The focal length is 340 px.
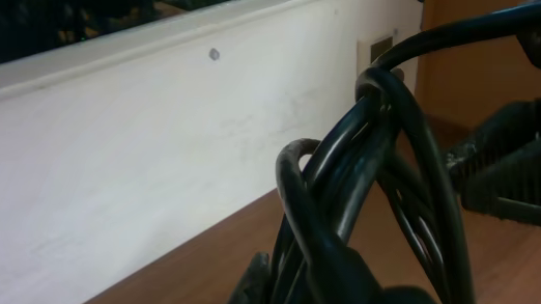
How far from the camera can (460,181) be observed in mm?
194

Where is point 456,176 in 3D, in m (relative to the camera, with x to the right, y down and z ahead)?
(0.111, 0.015, 0.195)

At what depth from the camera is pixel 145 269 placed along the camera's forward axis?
0.629 metres

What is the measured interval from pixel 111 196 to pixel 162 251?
0.530 feet

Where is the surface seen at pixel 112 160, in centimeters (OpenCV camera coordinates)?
(-23.9, 1.3, 51.9)

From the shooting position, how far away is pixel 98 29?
1.658 ft

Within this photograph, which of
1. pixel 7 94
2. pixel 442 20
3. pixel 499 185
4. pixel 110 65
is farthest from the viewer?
pixel 442 20

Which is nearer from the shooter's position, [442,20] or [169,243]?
[169,243]

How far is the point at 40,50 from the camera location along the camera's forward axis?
0.475 metres

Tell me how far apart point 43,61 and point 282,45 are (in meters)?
0.370

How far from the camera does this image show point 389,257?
57.0 cm

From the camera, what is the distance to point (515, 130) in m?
0.199

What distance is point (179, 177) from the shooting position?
0.601 metres

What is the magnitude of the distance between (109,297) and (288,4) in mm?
600

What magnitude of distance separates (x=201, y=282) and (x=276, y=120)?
332 millimetres

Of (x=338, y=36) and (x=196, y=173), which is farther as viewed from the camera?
(x=338, y=36)

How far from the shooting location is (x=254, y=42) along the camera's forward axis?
583 millimetres

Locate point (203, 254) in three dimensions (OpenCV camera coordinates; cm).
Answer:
(-12.5, 19.2, 63.6)

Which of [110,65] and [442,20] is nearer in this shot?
[110,65]

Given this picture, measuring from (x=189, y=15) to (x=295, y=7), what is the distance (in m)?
0.190

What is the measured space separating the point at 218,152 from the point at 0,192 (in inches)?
12.40

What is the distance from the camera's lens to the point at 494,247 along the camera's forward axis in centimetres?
55.6

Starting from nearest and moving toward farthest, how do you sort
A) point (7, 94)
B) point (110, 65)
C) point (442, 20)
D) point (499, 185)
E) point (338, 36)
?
point (499, 185) < point (7, 94) < point (110, 65) < point (338, 36) < point (442, 20)
